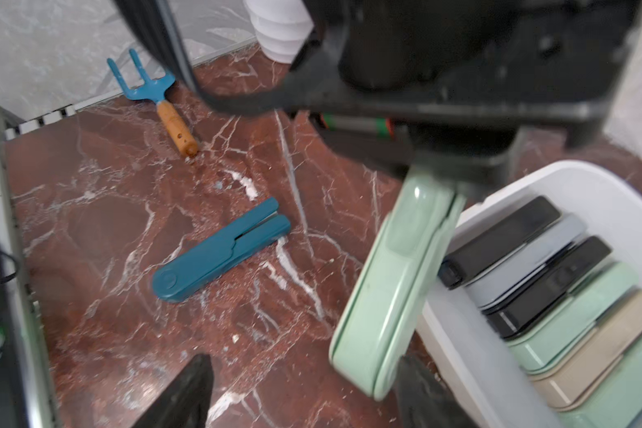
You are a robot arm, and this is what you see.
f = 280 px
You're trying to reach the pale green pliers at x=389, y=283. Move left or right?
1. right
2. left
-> 1.
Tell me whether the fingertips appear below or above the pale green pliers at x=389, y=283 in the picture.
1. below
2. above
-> 1.
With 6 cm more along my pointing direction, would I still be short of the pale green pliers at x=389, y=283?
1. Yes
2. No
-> 2.
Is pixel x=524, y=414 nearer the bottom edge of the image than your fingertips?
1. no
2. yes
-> 2.
